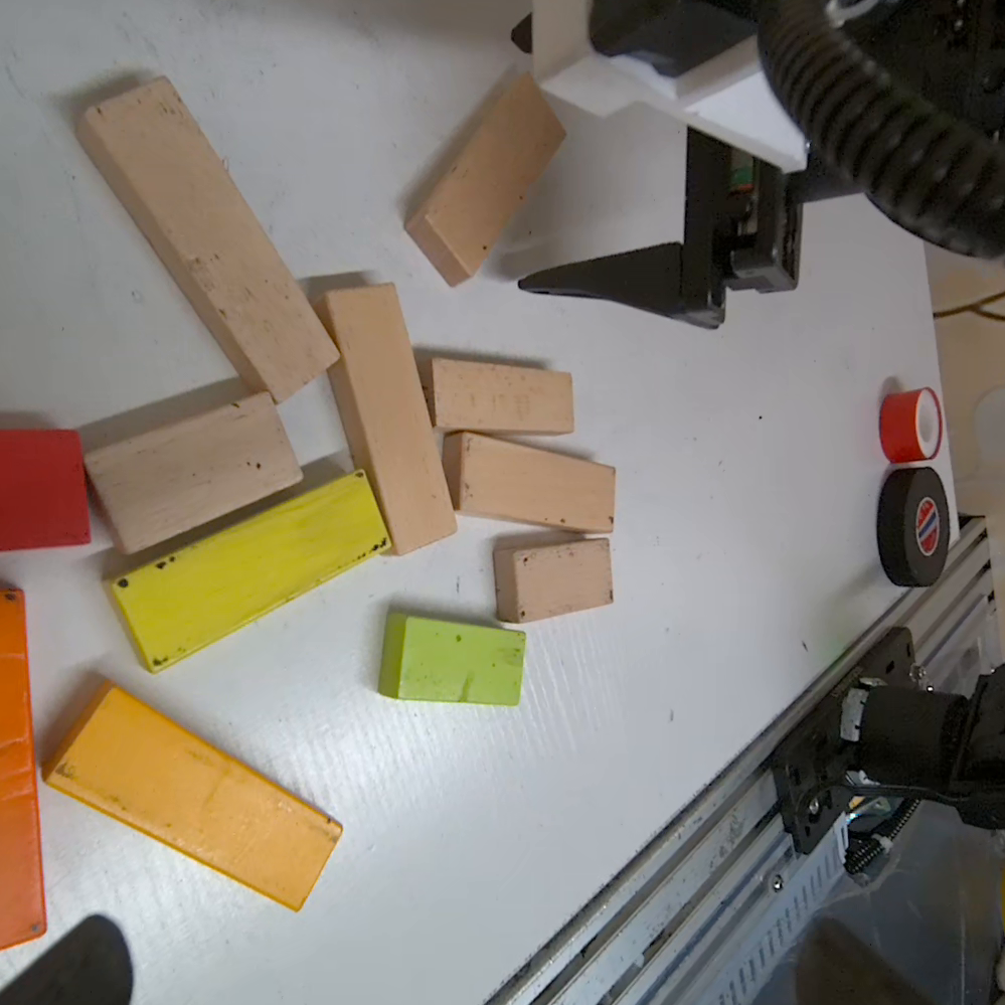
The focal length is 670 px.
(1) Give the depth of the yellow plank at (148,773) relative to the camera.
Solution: 7.7 in
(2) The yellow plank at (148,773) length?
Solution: 3.5 in
